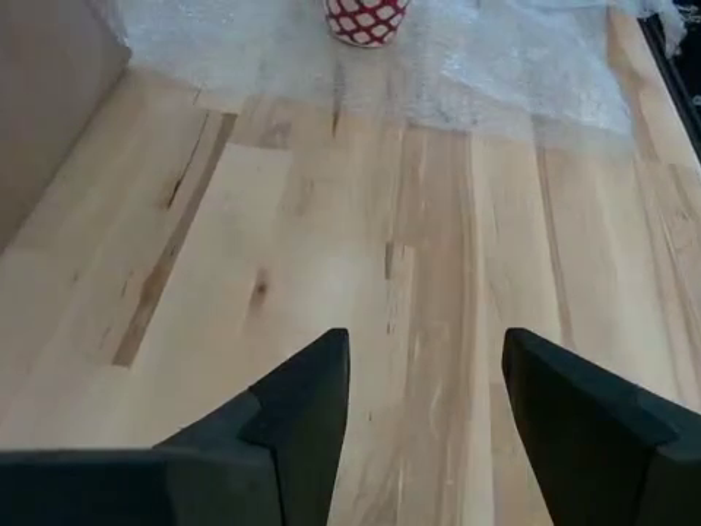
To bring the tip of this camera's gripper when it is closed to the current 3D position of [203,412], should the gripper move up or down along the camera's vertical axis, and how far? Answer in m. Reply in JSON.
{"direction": "down", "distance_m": 0.049}

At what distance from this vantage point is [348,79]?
0.375 metres

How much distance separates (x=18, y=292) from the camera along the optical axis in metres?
0.249

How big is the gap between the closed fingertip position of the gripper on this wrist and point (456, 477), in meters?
0.133

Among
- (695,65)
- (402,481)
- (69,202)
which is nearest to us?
(402,481)

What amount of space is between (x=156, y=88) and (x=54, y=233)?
13.4 centimetres

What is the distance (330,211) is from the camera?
0.973 feet

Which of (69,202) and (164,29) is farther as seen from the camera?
(164,29)

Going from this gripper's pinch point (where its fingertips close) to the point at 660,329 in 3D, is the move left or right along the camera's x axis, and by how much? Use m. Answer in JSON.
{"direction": "right", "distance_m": 0.165}

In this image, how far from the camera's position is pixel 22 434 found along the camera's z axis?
21.2cm

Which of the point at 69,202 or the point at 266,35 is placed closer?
the point at 69,202

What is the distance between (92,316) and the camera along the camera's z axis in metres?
0.245

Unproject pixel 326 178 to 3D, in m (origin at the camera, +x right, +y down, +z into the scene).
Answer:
(-0.015, -0.055, 0.312)

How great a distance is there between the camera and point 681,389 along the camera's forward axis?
24.3cm

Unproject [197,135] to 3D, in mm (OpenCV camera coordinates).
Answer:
(-101, -85, 324)

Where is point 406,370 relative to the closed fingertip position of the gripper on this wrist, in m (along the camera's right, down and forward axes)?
(0.010, 0.035, 0.132)

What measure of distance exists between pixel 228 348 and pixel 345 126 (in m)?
0.183

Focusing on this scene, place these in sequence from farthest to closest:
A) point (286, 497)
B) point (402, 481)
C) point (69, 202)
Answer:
1. point (69, 202)
2. point (402, 481)
3. point (286, 497)

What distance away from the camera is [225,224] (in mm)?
284

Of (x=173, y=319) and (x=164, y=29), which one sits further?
(x=164, y=29)

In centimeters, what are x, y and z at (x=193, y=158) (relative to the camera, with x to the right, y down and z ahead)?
(-10.0, -6.7, 31.2)

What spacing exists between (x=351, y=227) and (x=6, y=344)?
18.2 cm

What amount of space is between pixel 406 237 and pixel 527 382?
20.5 centimetres

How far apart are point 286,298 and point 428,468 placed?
112 mm

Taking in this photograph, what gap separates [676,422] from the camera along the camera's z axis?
0.193 feet

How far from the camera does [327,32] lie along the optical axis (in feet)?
1.344

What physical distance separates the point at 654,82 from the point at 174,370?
1.525 feet
